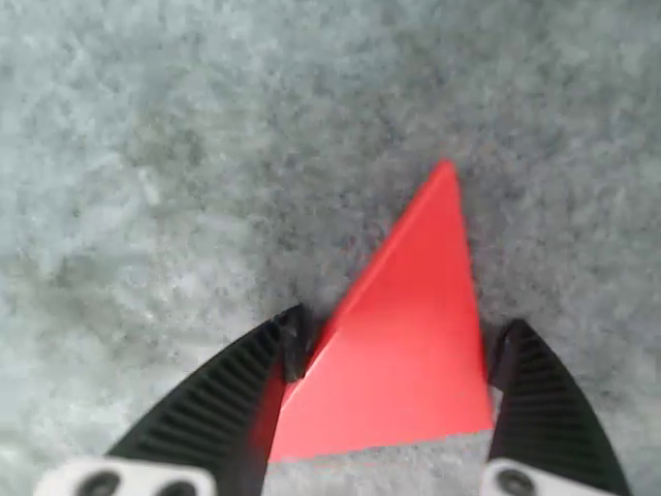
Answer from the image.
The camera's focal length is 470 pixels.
At what distance from the camera does the spot at pixel 631,145 appear? Use a full sentence.
By my estimate, the spot at pixel 631,145 is 0.092m from the camera.

Range to the red triangle seen at 403,342? Use a full sentence.
From the lens, the red triangle seen at 403,342 is about 0.107m away.

Tell me whether the spot at pixel 576,132 is closer to the camera than the spot at pixel 79,390. (yes/no)
Yes.

What is the depth value of the spot at pixel 101,94? Use a full sentence.
Along the camera's viewing axis, the spot at pixel 101,94 is 0.098m out.

